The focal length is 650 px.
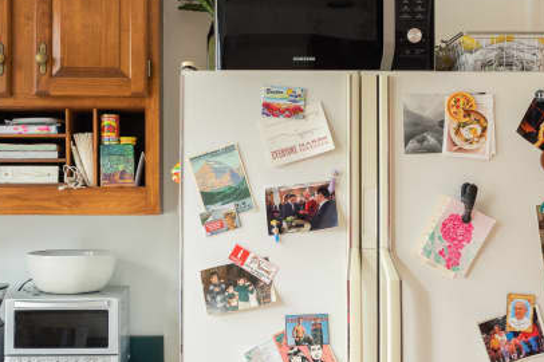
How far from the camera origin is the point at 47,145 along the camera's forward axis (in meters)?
1.96

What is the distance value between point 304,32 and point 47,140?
908mm

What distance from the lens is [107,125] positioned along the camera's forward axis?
196cm

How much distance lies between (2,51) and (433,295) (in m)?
1.36

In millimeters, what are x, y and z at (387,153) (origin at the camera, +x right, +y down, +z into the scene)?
(269, -63, 1562)

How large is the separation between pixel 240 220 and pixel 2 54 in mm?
908

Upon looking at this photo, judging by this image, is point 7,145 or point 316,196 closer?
point 316,196

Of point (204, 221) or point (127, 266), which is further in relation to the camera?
point (127, 266)

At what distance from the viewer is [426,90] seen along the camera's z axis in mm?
1590

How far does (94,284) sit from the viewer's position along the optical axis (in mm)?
2006

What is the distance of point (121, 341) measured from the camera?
1966mm

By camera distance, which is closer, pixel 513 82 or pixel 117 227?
pixel 513 82

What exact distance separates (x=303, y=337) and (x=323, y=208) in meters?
0.30

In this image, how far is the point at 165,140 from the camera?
2.22m

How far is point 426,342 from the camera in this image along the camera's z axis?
155 cm

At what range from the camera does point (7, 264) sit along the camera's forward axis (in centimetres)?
218

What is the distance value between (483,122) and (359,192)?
0.33 metres

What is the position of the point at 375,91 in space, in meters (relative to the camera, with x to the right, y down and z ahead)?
(0.24, -0.21, 1.58)

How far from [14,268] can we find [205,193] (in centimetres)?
102

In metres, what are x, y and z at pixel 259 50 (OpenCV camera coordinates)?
(-0.04, -0.34, 1.70)

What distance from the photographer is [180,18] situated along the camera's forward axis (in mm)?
2265
